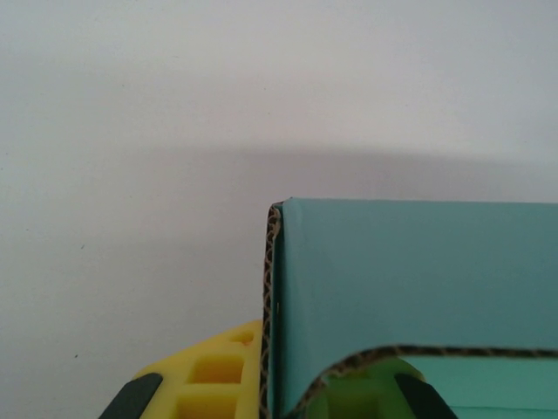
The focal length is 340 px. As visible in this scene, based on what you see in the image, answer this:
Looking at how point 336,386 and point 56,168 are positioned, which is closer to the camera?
point 336,386

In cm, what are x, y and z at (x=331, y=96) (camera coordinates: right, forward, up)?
(3.8, 23.4, 7.7)

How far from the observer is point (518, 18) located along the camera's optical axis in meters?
0.340

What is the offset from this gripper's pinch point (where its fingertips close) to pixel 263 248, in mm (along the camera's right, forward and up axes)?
(-8, 83, 15)

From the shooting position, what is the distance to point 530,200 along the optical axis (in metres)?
0.233

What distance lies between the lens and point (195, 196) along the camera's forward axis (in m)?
0.179

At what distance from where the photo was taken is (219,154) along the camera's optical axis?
194mm

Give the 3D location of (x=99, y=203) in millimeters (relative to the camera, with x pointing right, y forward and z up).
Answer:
(-86, 166, 3)

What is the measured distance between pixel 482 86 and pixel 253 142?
0.207 m

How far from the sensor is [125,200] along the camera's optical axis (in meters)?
0.170

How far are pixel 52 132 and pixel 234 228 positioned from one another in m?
0.107

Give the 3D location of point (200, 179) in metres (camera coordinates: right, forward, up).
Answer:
(-0.040, 0.184, 0.016)

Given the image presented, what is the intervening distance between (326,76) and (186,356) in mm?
218

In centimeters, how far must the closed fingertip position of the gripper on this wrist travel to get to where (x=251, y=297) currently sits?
7.1

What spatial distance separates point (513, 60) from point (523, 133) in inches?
3.46

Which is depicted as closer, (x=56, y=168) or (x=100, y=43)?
(x=56, y=168)

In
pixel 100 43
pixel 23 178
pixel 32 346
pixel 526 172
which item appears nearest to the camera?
pixel 32 346

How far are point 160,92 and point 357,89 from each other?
0.438ft

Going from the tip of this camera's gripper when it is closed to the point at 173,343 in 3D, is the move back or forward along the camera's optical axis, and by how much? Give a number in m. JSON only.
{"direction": "forward", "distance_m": 0.054}

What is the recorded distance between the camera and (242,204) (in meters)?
0.183

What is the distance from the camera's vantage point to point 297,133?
0.213m

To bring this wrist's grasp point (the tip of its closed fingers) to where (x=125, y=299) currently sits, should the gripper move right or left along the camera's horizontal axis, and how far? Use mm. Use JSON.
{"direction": "left", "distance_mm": 68}

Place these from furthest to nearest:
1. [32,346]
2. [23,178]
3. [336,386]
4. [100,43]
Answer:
[100,43] > [23,178] > [32,346] > [336,386]

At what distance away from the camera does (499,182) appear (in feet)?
0.768

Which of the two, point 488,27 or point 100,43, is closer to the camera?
point 100,43

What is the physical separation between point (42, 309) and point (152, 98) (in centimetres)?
12.4

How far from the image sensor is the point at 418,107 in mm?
249
